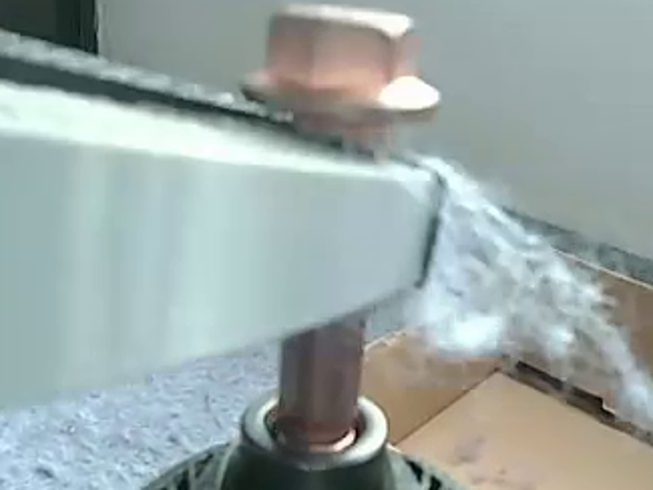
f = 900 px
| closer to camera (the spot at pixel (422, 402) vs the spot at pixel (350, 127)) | The spot at pixel (350, 127) |
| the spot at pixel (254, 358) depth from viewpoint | 39.0 cm |
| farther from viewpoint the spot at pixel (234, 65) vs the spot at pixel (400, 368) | The spot at pixel (234, 65) |
